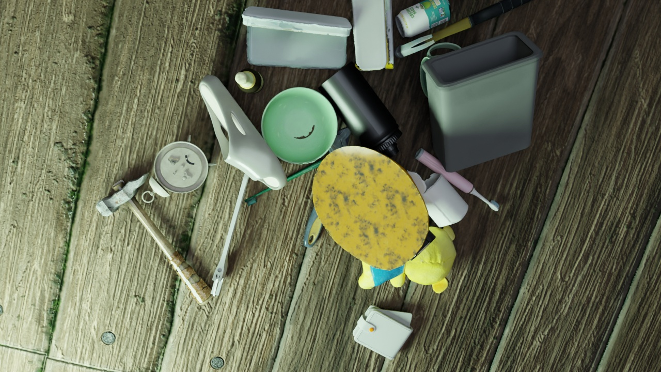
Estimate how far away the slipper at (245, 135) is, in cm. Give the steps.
Edge pixels: (199, 83), (278, 190)
True span parallel to the image plane ≈ 26.2 cm
Span in pixels = √((278 - 199)² + (190 - 83)²) = 133 px
Focal length ≈ 470 px
Depth = focal length · true span / span in pixels = 470 · 26.2 / 133 = 92.6 cm
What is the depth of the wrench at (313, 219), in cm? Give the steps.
Edge pixels: (344, 127), (308, 247)
True span parallel to the image plane ≈ 26.7 cm
Span in pixels = √((344 - 308)² + (247 - 127)²) = 125 px
Depth = focal length · true span / span in pixels = 470 · 26.7 / 125 = 100.4 cm
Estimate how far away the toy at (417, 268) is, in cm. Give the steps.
Edge pixels: (362, 262), (454, 262)
True span parallel to the image plane ≈ 19.7 cm
Span in pixels = 454 - 362 = 92 px
Depth = focal length · true span / span in pixels = 470 · 19.7 / 92 = 100.6 cm
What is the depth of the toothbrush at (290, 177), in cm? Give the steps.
Edge pixels: (246, 203), (321, 160)
True span parallel to the image plane ≈ 18.6 cm
Span in pixels = √((321 - 246)² + (203 - 160)²) = 86 px
Depth = focal length · true span / span in pixels = 470 · 18.6 / 86 = 101.7 cm
